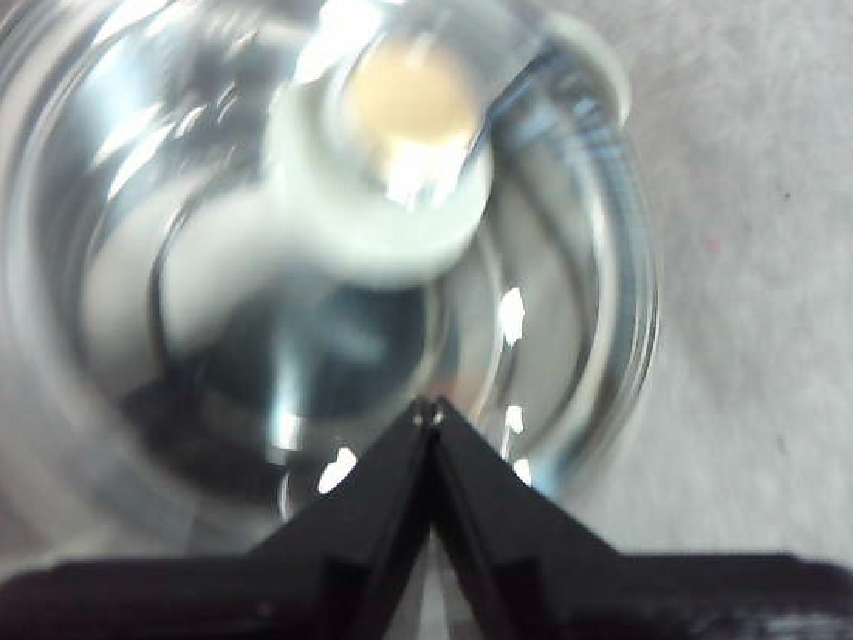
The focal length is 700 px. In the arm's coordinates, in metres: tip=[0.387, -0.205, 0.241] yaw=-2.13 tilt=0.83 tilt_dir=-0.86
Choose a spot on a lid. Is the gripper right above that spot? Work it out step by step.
Lid: at (147, 289)
Spot straight below the gripper: (279, 528)
Error right in the picture ≈ -0.068 m
Error up in the picture ≈ 0.084 m
Picture right, in the arm's axes = (cos(yaw), sin(yaw)) = (cos(-2.13), sin(-2.13)) = (-0.531, -0.848)
Picture up, in the arm's axes = (-sin(yaw), cos(yaw)) = (0.848, -0.531)
Move = error right · picture right + error up · picture up = -0.068 · (-0.531, -0.848) + 0.084 · (0.848, -0.531) = (0.107, 0.013) m
New position = tip + move = (0.387, -0.205) + (0.107, 0.013) = (0.494, -0.192) m
Distance to move = √(0.107² + 0.013²) = 0.108 m
Lined up (within 0.02 m)? 0.108 ≥ 0.02, so no
